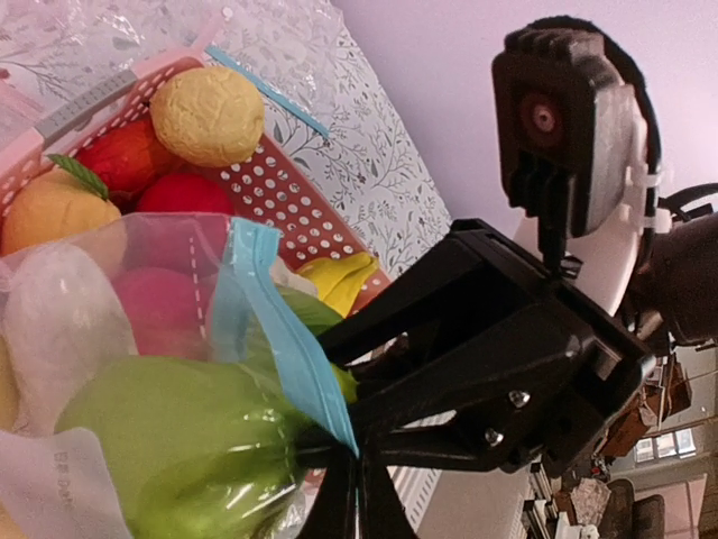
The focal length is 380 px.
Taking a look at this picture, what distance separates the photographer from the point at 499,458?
0.118 m

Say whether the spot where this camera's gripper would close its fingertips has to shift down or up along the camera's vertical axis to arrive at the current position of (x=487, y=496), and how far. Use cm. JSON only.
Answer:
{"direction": "down", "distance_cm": 35.5}

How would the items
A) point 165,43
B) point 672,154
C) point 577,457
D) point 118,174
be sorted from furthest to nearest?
point 672,154
point 165,43
point 118,174
point 577,457

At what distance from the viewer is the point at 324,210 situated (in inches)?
12.56

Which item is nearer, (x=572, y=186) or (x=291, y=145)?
(x=572, y=186)

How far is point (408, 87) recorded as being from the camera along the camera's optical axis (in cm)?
74.6

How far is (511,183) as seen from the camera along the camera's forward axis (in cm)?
10.5

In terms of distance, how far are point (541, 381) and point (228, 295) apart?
0.290 feet

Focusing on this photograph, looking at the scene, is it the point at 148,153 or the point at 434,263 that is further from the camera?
the point at 148,153

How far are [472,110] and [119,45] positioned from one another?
646 mm

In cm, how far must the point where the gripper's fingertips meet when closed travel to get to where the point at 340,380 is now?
2.3

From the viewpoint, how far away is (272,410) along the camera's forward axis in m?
0.083

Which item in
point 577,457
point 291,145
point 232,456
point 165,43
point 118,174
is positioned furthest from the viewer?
point 291,145

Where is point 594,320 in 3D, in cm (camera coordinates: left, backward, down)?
(-7.9, -10.9, 1.8)

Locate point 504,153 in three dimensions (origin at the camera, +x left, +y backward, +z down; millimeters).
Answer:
(-44, -104, -33)

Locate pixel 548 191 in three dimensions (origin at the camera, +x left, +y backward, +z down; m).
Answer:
(-0.053, -0.095, -0.020)

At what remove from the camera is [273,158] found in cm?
29.3

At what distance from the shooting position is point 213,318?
3.69 inches

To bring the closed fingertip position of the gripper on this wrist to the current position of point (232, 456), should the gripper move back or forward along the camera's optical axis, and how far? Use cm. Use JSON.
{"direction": "back", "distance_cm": 2.0}

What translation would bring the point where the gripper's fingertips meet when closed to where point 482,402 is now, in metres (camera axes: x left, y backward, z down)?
(-0.041, -0.021, -0.007)

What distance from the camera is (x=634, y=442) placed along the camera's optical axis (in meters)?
3.485

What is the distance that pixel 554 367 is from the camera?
9.3 cm

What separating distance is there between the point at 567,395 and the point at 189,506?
111 millimetres

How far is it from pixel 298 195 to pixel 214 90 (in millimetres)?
125

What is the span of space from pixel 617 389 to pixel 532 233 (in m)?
0.071

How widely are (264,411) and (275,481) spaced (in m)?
0.018

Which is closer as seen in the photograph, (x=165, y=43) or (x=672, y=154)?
(x=165, y=43)
